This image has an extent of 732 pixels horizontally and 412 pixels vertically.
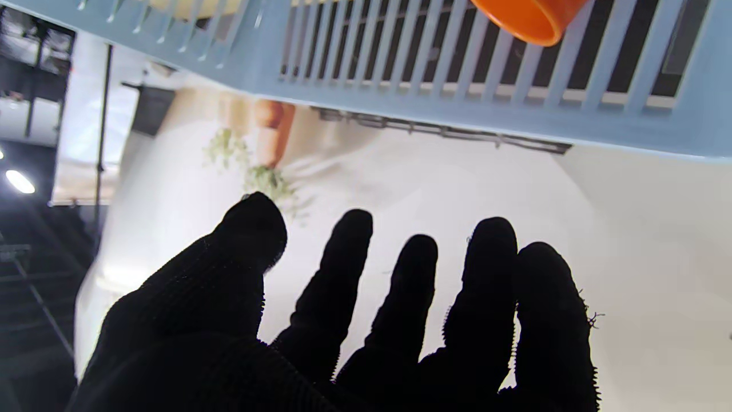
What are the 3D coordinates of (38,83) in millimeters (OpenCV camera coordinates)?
(-2551, -1028, 2461)

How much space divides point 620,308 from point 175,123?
0.915 meters

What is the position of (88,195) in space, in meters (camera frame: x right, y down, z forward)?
(-2.098, -0.125, 2.435)

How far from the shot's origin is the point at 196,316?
0.063m

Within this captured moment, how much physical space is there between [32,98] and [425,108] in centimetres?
362.6

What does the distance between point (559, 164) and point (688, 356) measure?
0.211 meters

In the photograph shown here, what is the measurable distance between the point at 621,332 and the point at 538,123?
252 mm

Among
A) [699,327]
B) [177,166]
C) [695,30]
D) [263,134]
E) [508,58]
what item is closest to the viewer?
[695,30]

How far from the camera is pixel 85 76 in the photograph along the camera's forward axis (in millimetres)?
1980

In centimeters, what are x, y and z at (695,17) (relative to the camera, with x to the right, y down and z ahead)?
(17.4, -9.9, 15.5)

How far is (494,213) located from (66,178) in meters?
2.967

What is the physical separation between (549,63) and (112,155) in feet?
5.437

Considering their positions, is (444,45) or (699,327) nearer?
(444,45)

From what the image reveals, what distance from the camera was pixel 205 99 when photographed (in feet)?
2.419

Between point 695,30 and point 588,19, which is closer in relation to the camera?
point 695,30

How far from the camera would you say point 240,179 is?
689 millimetres

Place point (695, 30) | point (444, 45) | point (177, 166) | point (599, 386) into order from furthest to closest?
point (177, 166) > point (599, 386) > point (444, 45) > point (695, 30)

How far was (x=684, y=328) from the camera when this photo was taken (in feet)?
0.919

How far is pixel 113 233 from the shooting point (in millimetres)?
873

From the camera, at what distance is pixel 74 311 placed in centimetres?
290.9

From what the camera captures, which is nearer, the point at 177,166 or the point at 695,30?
the point at 695,30

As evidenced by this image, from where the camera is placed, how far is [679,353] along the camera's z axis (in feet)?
0.918

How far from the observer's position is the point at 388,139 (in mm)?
494
